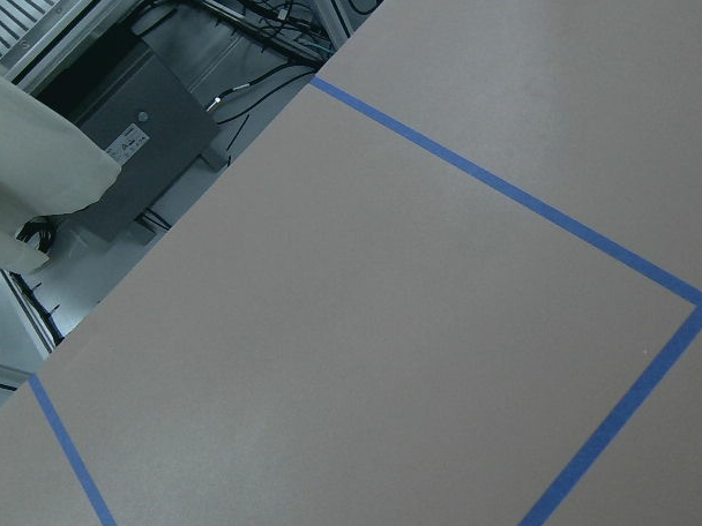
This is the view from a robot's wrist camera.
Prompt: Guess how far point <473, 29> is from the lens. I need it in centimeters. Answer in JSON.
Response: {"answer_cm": 48.9}

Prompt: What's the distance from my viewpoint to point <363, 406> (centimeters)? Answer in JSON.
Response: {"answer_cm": 38.6}

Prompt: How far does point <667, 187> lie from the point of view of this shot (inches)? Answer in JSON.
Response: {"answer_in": 14.6}

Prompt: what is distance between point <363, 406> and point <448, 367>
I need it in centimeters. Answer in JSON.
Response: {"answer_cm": 6.8}

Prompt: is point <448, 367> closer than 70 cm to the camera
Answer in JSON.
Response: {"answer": true}

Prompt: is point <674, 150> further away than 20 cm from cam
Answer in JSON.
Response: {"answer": true}

